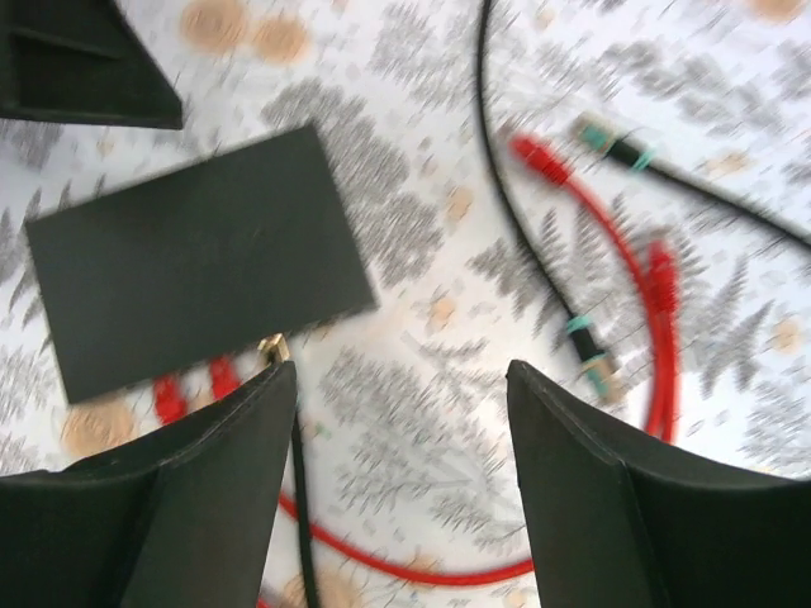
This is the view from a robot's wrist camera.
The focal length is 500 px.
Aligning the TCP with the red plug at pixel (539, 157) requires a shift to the right.
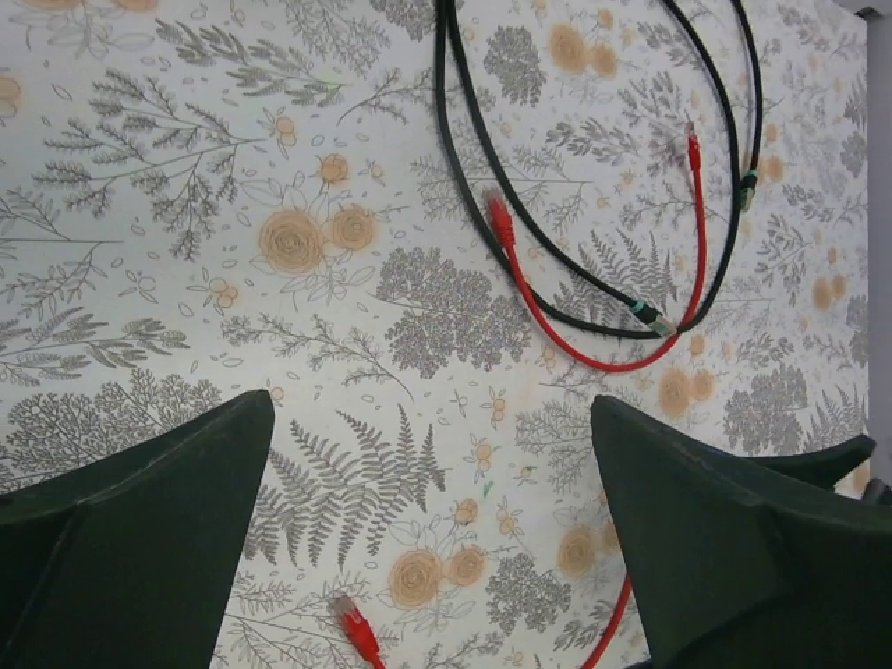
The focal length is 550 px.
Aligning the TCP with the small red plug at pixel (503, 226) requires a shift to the right.
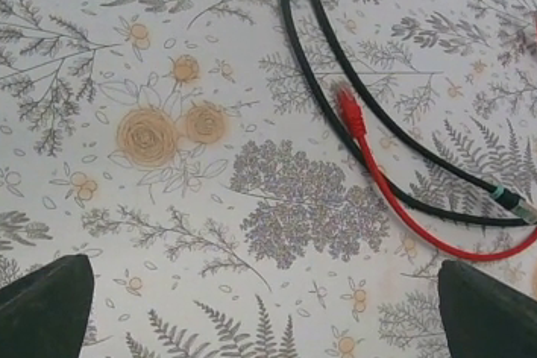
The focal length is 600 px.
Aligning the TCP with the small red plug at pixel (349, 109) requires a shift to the right.
